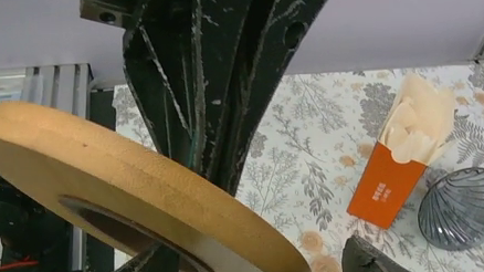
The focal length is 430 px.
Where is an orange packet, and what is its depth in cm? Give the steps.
Position in the image: (382, 185)
Endpoints: (362, 176), (406, 198)
Size in pixels = sqrt((406 - 362)^2 + (198 - 176)^2) = 49 px
Actual size: about 5.4 cm
Depth = focal length * actual size / size in pixels = 430 * 5.4 / 49 = 47.4 cm
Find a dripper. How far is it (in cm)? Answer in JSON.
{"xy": [464, 207], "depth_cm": 53.7}
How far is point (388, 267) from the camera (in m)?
0.11
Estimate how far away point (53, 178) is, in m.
0.12
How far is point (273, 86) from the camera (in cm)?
15.4
